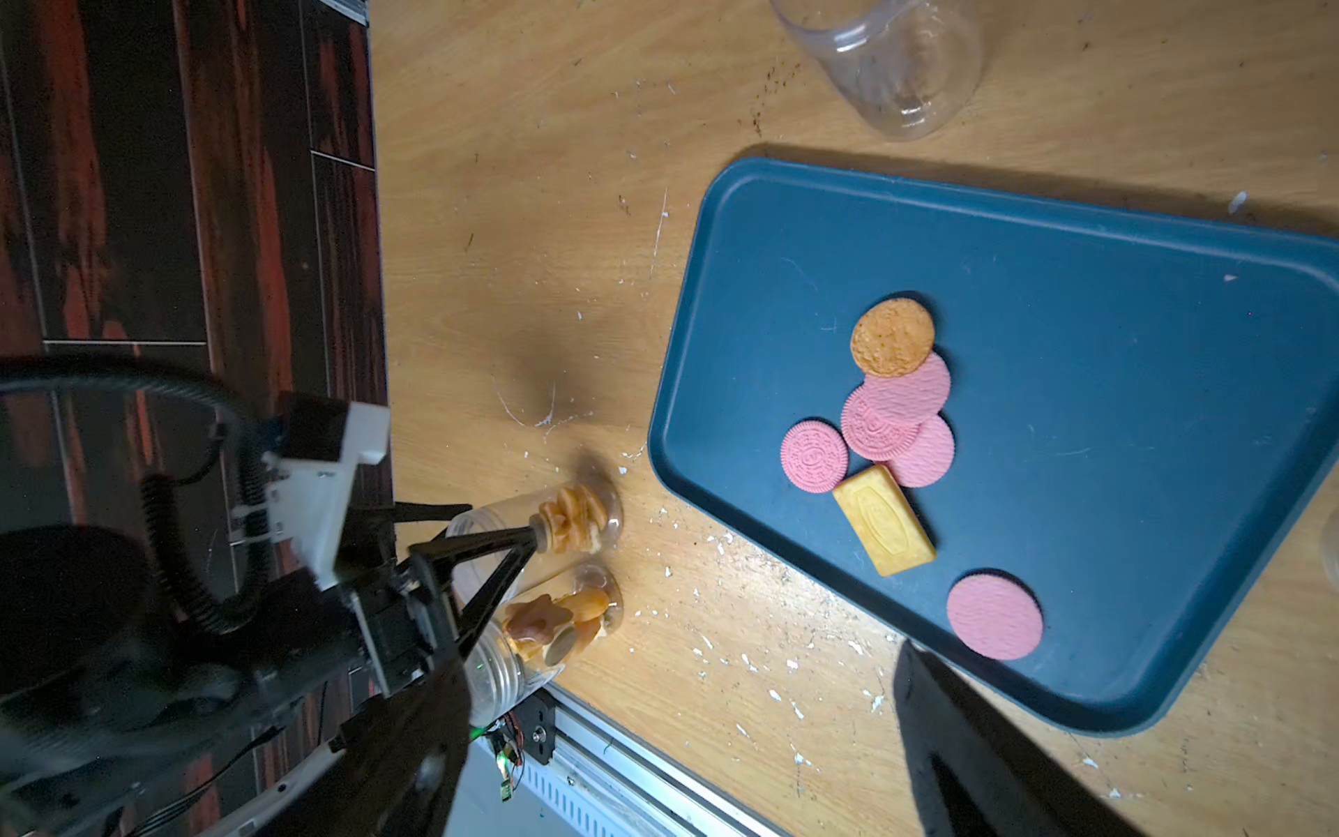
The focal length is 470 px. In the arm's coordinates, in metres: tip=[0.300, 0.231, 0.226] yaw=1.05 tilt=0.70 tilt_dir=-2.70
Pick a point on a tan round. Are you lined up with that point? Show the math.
Tan round: at (895, 329)
Spot straight below the gripper: (888, 485)
Error right in the picture ≈ -0.001 m
Error up in the picture ≈ 0.079 m
Picture right, in the arm's axes = (cos(yaw), sin(yaw)) = (cos(1.05), sin(1.05)) = (0.498, 0.867)
Picture up, in the arm's axes = (-sin(yaw), cos(yaw)) = (-0.867, 0.498)
Move = error right × picture right + error up × picture up = -0.001 × (0.498, 0.867) + 0.079 × (-0.867, 0.498) = (-0.069, 0.038) m
Target = tip + move = (0.300, 0.231) + (-0.069, 0.038) = (0.231, 0.269) m
Length of the move = √((-0.069)² + 0.038²) = 0.079 m
Lined up (within 0.02 m)? 0.079 ≥ 0.02, so no
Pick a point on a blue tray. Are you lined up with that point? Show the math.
Blue tray: at (1137, 344)
Spot straight below the gripper: (888, 485)
Error right in the picture ≈ 0.098 m
Error up in the picture ≈ 0.070 m
Picture right, in the arm's axes = (cos(yaw), sin(yaw)) = (cos(1.05), sin(1.05)) = (0.498, 0.867)
Picture up, in the arm's axes = (-sin(yaw), cos(yaw)) = (-0.867, 0.498)
Move = error right × picture right + error up × picture up = 0.098 × (0.498, 0.867) + 0.070 × (-0.867, 0.498) = (-0.012, 0.120) m
Target = tip + move = (0.300, 0.231) + (-0.012, 0.120) = (0.288, 0.351) m
Length of the move = √((-0.012)² + 0.120²) = 0.121 m
Lined up (within 0.02 m)? 0.121 ≥ 0.02, so no
